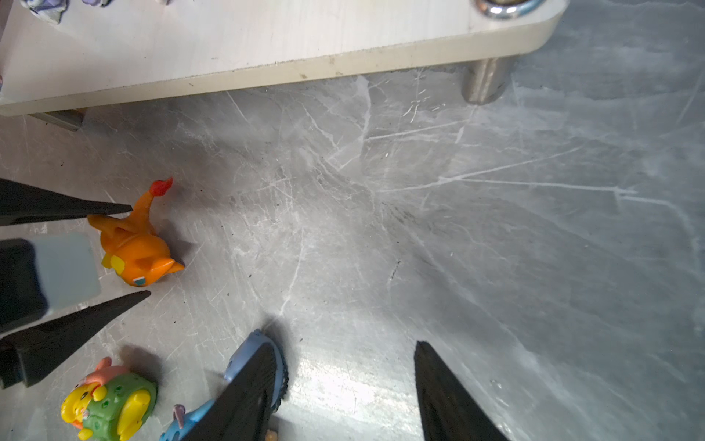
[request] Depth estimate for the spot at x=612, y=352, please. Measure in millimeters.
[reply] Roughly 127 millimeters from the viewpoint.
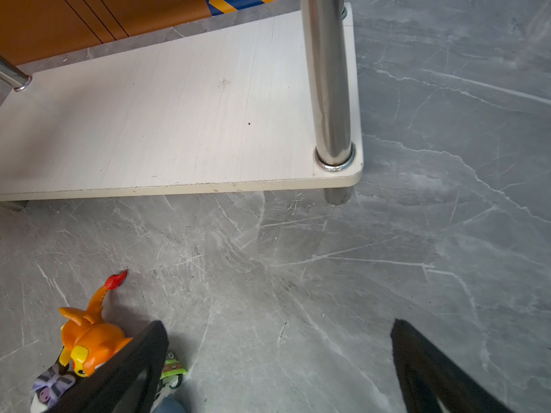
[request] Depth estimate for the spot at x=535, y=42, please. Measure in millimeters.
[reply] Roughly 239 millimeters from the viewpoint.
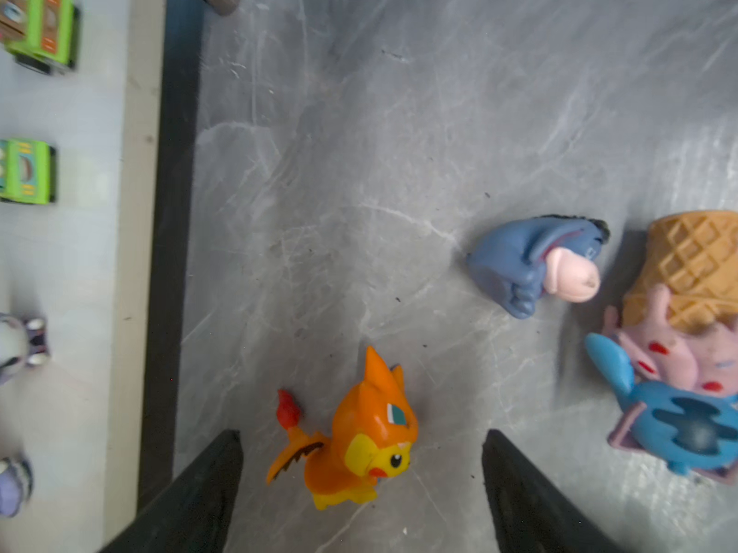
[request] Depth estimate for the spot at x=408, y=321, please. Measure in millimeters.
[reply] Roughly 159 millimeters from the viewpoint.
